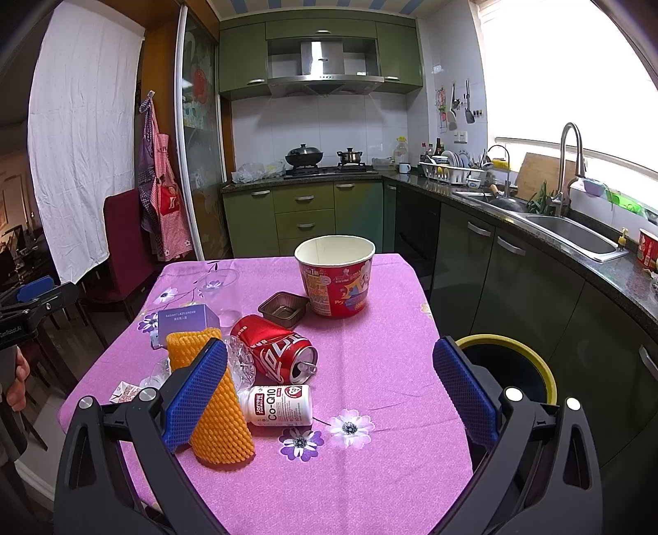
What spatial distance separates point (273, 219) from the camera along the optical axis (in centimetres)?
190.2

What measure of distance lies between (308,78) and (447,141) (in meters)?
1.183

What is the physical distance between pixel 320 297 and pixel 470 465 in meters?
0.321

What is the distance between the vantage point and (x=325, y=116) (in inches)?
79.95

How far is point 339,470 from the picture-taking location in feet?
0.626

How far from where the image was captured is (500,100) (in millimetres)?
1010

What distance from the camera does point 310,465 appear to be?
0.197 m

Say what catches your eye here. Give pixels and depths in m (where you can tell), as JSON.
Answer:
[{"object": "sink", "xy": [572, 235]}, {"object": "red noodle bucket", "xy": [335, 280], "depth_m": 0.377}, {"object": "crushed red cola can", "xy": [274, 350], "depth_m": 0.281}, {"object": "brown tray", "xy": [284, 309], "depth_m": 0.430}, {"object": "foam net", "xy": [218, 403]}]

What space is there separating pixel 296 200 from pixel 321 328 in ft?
5.248

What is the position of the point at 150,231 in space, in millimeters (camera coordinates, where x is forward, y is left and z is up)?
(1195, 1015, 228)

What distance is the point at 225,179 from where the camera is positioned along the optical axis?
1911 millimetres

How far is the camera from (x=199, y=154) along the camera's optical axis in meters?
1.386

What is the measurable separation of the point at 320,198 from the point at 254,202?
0.503 meters

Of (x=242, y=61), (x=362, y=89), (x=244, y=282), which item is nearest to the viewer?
(x=244, y=282)

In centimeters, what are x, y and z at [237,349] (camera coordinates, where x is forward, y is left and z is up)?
(25.3, 9.6, -8.4)

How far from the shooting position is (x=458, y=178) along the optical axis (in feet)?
4.197

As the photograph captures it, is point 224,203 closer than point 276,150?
Yes

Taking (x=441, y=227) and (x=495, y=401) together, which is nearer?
(x=495, y=401)
